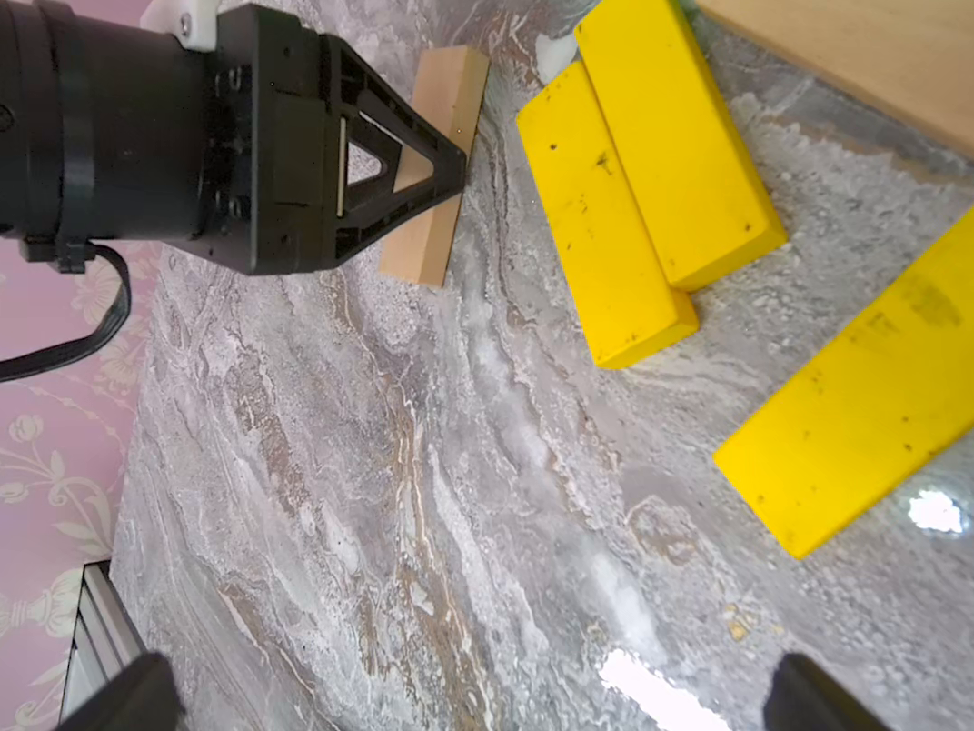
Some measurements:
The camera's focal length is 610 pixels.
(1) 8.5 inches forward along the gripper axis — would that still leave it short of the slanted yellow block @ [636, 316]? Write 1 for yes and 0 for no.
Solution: 0
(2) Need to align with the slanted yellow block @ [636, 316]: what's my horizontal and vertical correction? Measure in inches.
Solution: 1.9 inches right and 0.6 inches up
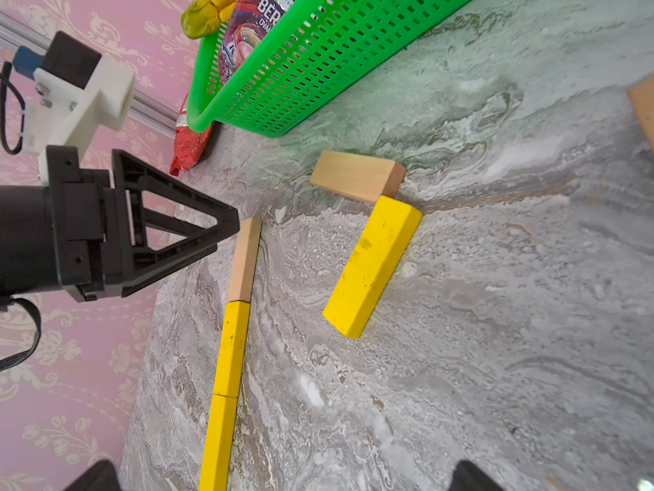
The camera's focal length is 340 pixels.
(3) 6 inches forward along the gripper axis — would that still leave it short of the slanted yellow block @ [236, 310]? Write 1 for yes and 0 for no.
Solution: 1
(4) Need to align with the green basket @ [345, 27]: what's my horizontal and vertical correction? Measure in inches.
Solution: 1.8 inches right and 5.2 inches up
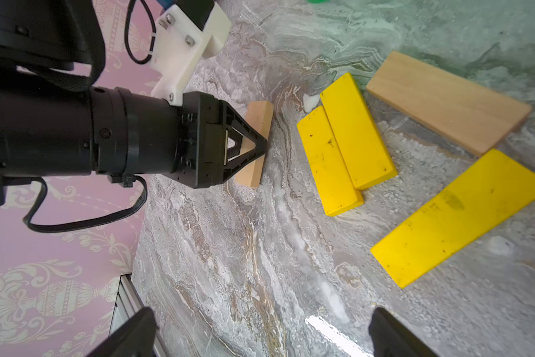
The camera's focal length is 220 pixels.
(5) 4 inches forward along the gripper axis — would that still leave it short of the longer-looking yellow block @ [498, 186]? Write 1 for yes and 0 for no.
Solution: 0
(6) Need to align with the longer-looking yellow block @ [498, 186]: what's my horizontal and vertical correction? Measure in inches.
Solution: 5.1 inches right and 1.5 inches up
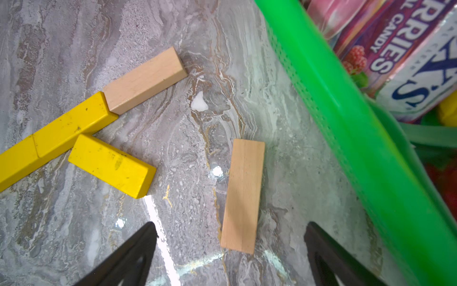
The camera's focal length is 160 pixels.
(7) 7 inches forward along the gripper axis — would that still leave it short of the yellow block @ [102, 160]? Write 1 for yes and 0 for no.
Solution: 0
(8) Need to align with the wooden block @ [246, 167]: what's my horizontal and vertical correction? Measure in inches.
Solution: 0.6 inches right and 0.1 inches up
